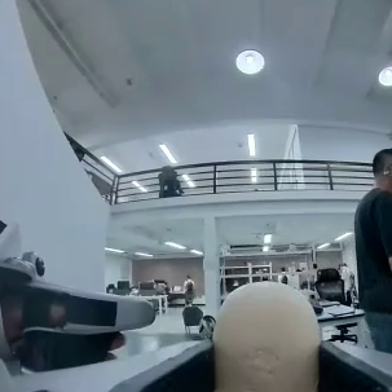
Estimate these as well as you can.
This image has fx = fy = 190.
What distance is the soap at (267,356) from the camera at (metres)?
0.064 m

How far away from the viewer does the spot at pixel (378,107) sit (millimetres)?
3417 mm

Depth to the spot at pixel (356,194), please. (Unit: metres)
3.032 m

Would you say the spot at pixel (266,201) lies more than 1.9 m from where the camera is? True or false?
true

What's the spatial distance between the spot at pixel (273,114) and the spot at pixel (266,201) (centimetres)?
229.7 cm

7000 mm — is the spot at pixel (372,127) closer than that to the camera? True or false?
true

